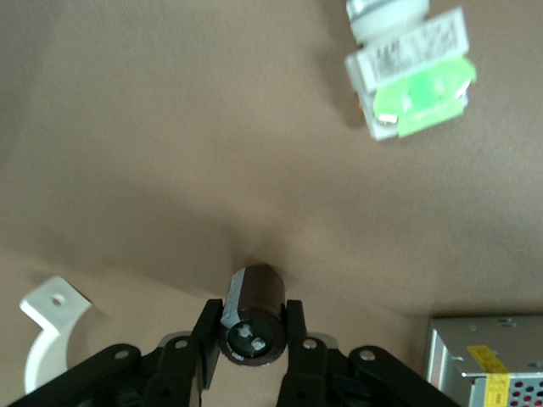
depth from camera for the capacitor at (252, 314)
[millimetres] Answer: about 137 millimetres
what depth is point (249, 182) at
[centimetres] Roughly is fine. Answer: about 16 centimetres
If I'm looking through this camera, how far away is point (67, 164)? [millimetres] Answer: about 163 millimetres
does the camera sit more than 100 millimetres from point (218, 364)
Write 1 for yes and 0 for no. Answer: 1
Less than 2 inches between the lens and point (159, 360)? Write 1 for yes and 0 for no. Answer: 0
